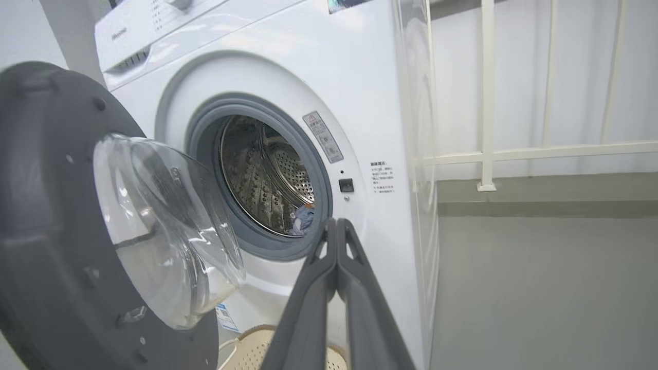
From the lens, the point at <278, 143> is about 73.7 centimeters away.
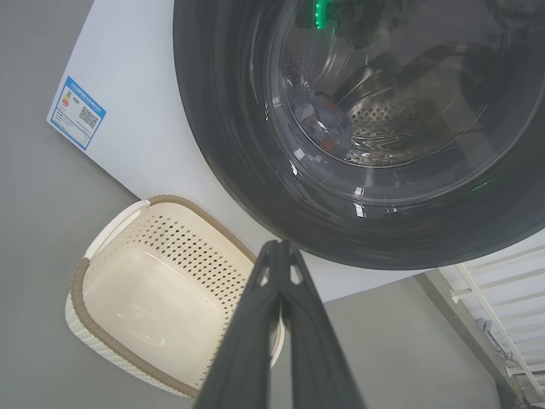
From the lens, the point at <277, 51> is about 32.2 centimeters away.
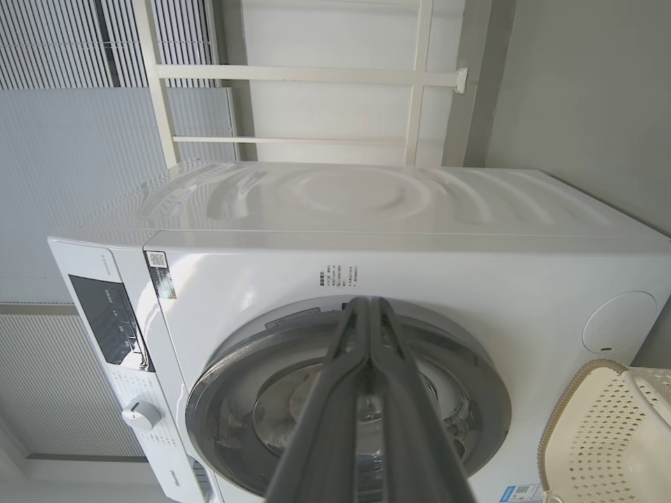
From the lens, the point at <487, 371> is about 39.1 centimeters away.
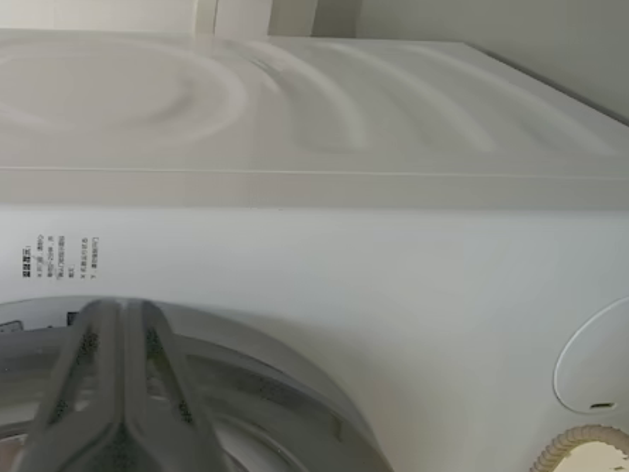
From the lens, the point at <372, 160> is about 47.4 centimeters away.
